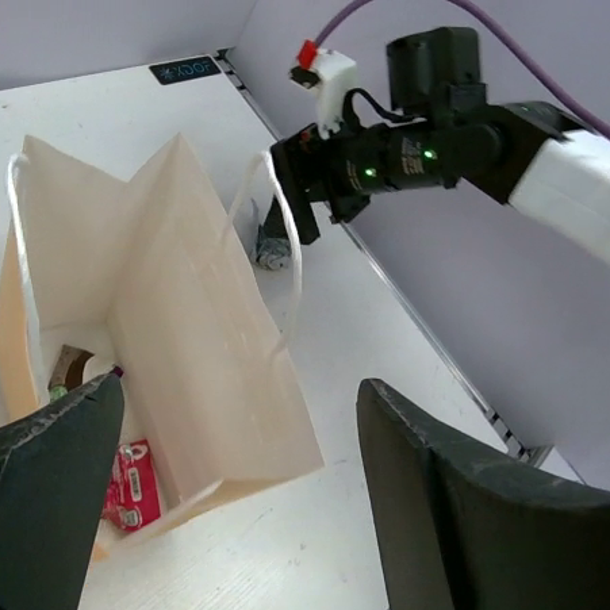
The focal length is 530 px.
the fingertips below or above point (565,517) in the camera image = Above
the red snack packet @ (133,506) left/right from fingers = Left: 10 centimeters
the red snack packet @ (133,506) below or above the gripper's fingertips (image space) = Below
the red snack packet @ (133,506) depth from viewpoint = 46 centimeters
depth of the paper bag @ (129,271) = 43 centimeters
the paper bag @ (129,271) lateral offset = Left: 10 centimeters
